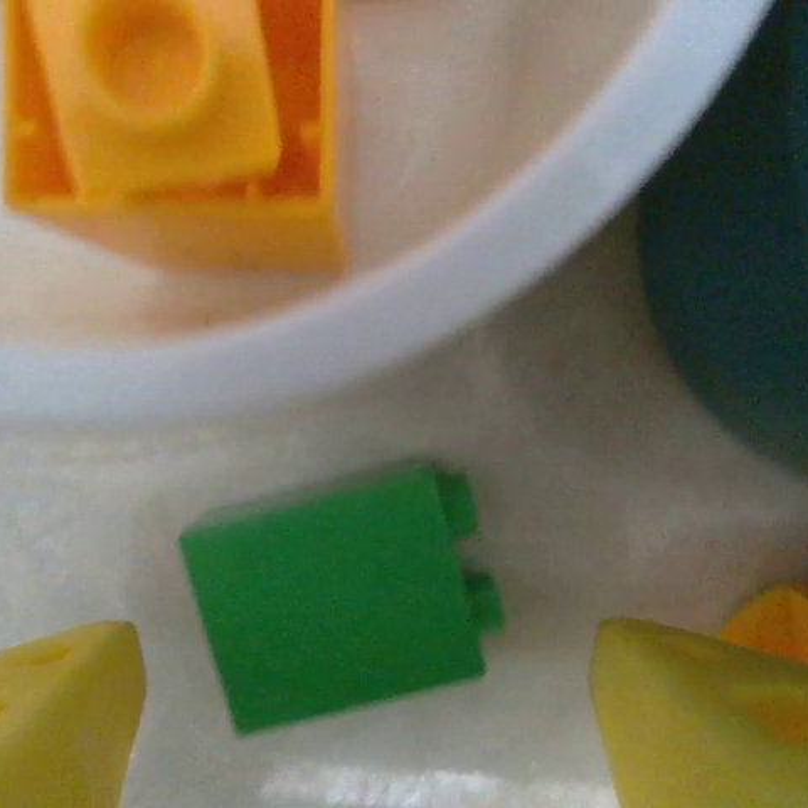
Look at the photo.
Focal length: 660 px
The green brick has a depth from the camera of 95 mm.
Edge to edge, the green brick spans 38 mm.
